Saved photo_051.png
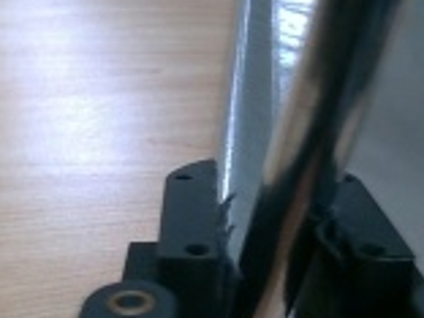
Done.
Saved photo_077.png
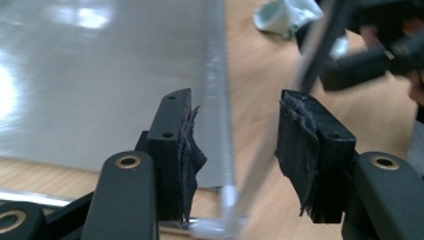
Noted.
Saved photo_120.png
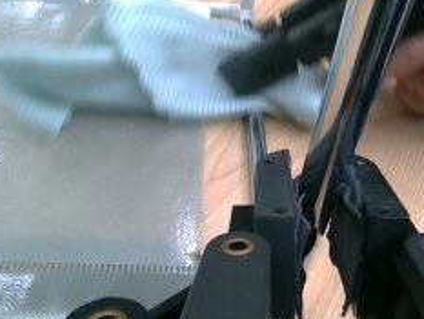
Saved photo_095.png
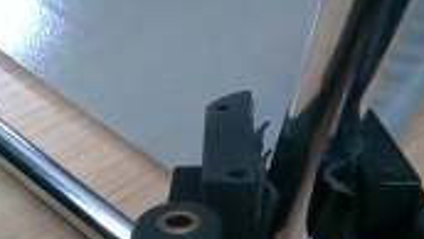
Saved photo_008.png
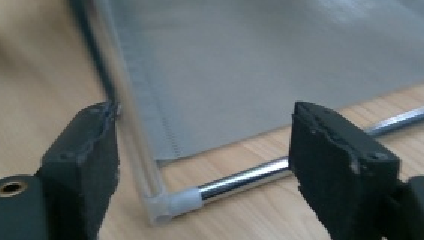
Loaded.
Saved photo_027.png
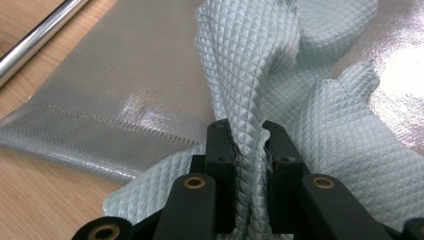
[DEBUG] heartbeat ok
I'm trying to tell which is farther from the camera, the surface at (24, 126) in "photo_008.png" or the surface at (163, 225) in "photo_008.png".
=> the surface at (24, 126) in "photo_008.png"
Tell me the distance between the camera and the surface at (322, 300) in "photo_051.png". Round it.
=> 8cm
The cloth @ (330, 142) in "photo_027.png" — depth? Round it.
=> 9cm
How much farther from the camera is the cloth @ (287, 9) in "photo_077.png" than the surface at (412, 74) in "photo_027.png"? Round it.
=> 24cm
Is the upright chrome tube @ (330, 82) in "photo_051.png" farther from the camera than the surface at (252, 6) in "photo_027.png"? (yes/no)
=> no
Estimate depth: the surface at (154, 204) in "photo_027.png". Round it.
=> 8cm
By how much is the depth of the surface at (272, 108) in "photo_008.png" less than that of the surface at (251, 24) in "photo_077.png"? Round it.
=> 22cm
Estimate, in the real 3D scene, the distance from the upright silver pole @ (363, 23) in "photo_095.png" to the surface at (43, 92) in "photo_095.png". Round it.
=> 12cm
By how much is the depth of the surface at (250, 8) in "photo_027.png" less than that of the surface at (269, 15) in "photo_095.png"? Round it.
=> 13cm
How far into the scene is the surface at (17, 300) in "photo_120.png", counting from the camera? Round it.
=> 15cm
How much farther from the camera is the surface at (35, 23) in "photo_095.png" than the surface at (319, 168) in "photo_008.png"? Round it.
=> 11cm
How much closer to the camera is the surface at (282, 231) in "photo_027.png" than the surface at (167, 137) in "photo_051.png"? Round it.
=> 18cm
